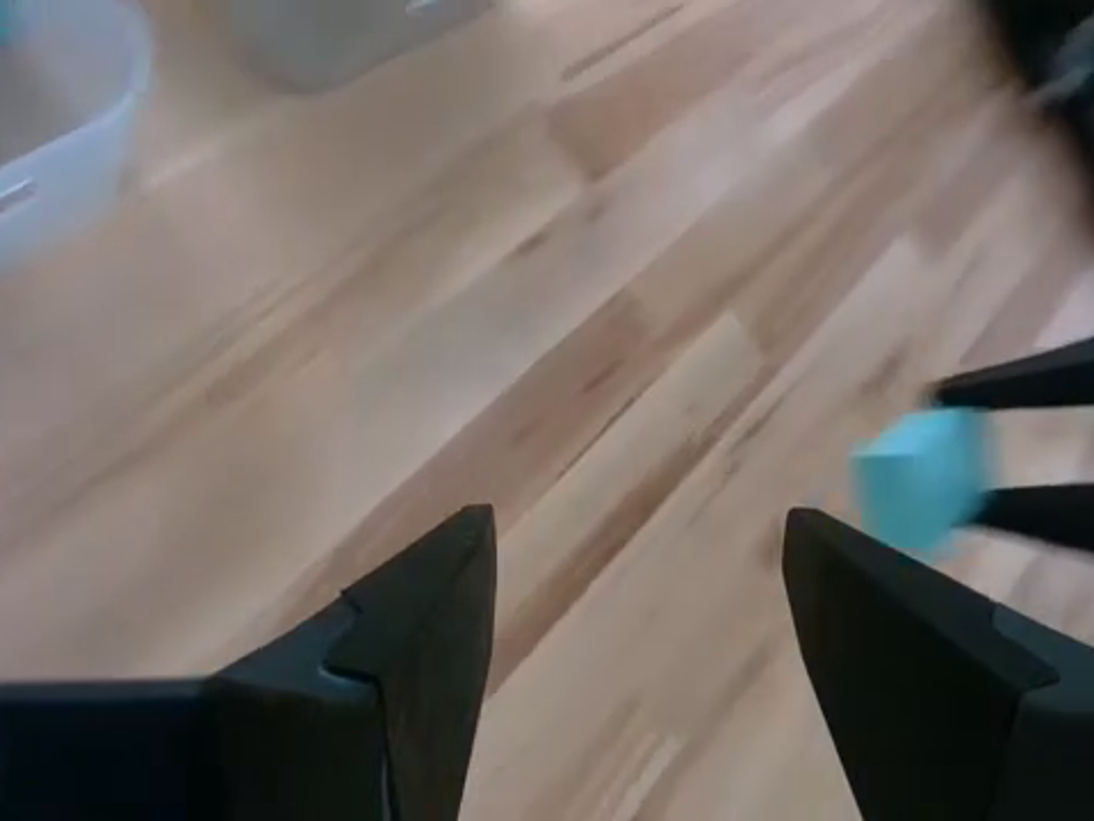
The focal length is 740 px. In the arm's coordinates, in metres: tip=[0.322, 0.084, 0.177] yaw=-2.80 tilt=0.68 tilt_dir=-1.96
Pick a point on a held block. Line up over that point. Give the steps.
Held block: pixel (924, 482)
Going straight down, the gripper lands at: (381, 530)
Offset right in the image ≈ 0.102 m
Offset up in the image ≈ 0.013 m
Image right, in the arm's axes = (cos(yaw), sin(yaw)) = (cos(-2.80), sin(-2.80)) = (-0.942, -0.335)
Image up, in the arm's axes = (-sin(yaw), cos(yaw)) = (0.335, -0.942)
Move = offset right × image right + offset up × image up = 0.102 × (-0.942, -0.335) + 0.013 × (0.335, -0.942) = (-0.092, -0.046) m
Target = tip + move = (0.322, 0.084) + (-0.092, -0.046) = (0.230, 0.038) m
Distance to move = √((-0.092)² + (-0.046)²) = 0.103 m
Lined up before moving (within 0.02 m)? 0.103 ≥ 0.02, so no
